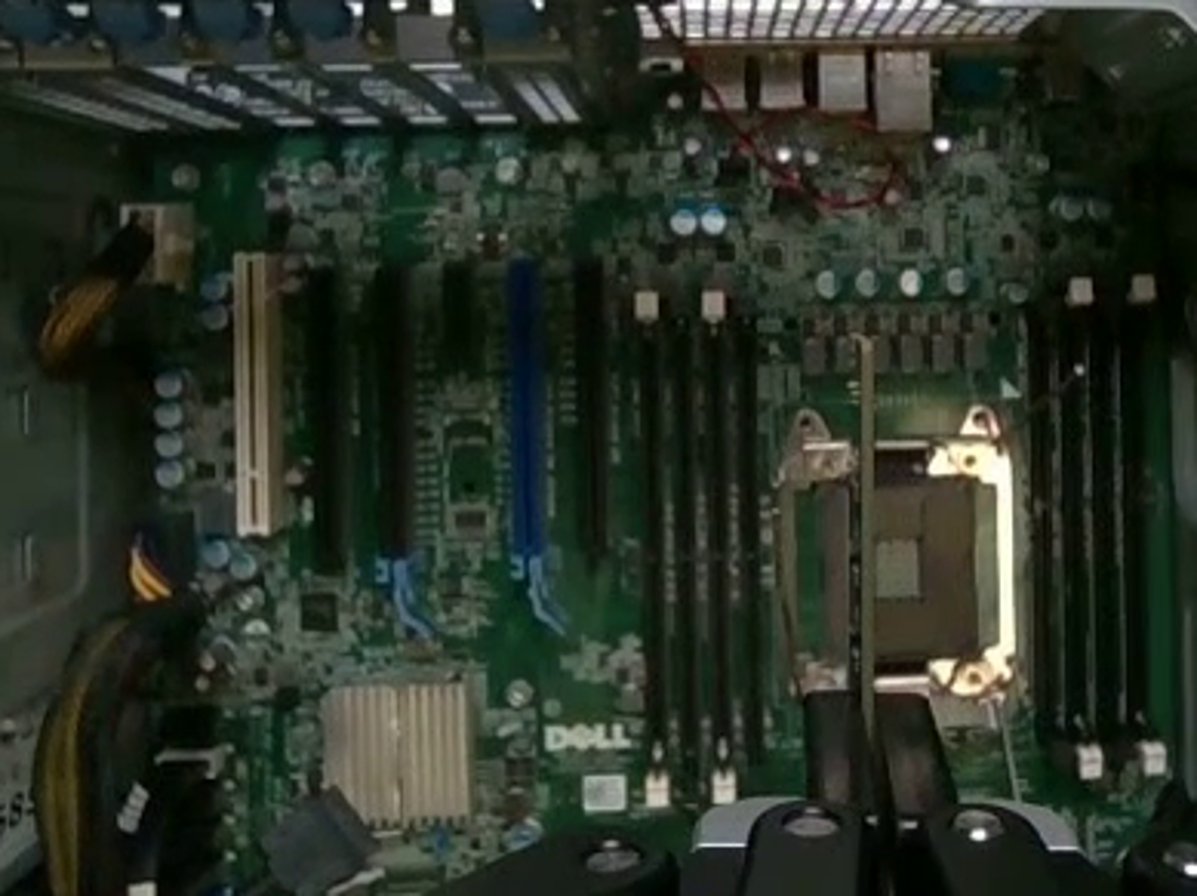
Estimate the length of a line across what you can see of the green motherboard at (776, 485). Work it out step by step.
Actual size ≈ 30.9 cm
Opposite edges: (197, 559), (1165, 436)
Apparent size = sqrt((1165 - 197)^2 + (559 - 436)^2) = 976 px
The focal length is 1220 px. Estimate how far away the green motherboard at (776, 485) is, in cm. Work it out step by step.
Distance from the camera = focal length * actual size / apparent size = 1220 * 30.9 / 976 = 38.6 cm
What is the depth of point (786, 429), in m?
0.39
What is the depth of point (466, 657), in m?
0.38
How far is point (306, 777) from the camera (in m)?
0.38
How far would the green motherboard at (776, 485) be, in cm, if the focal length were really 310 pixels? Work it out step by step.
Distance from the camera = focal length * actual size / apparent size = 310 * 30.9 / 976 = 9.8 cm
